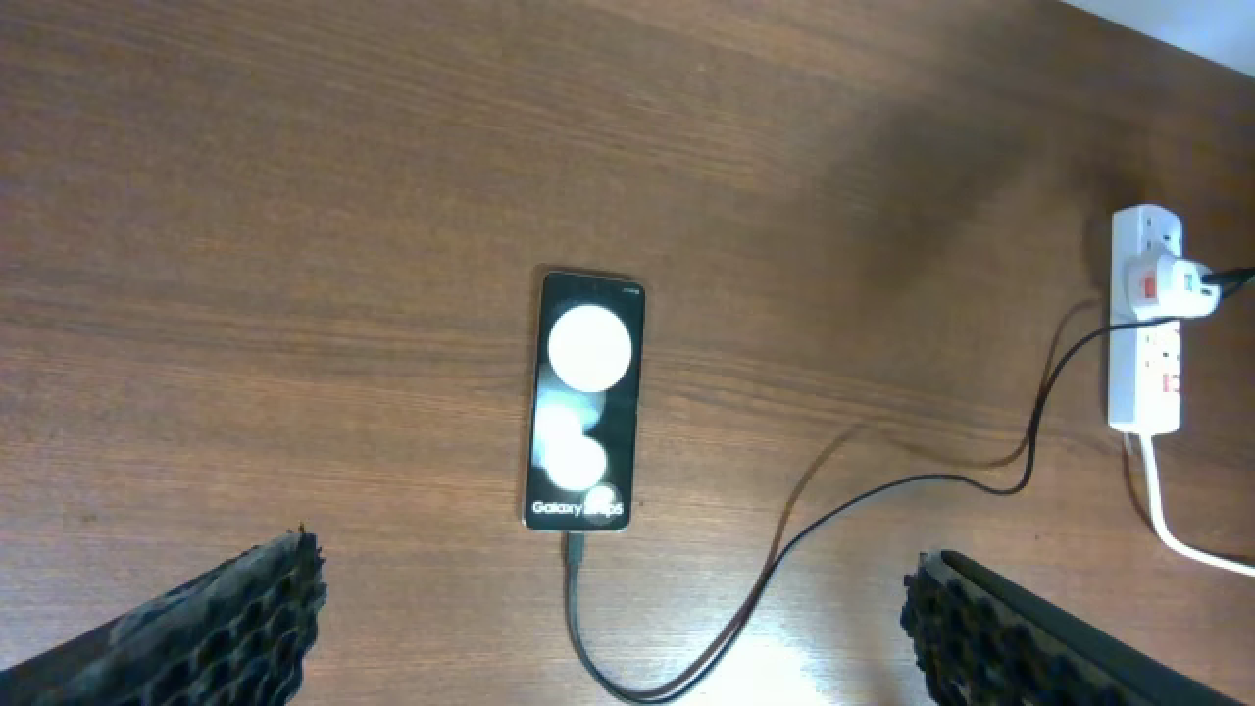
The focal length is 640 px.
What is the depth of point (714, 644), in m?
0.44
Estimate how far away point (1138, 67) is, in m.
0.62
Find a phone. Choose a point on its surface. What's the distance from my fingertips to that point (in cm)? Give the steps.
Where the fingertips would meet: at (622, 579), depth ~ 9.5 cm
Phone: at (591, 330), depth ~ 42.0 cm
Ahead = object depth - fingertip depth = 42.0 - 9.5 = 32.5 cm
Right of the fingertips ~ -2.4 cm
Down from the fingertips ~ -4.9 cm
Total distance = sqrt(ahead**2 + right**2 + down**2) = sqrt(32.5**2 + (-2.4)**2 + (-4.9)**2) = 33.0 cm
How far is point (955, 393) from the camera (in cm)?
51.9
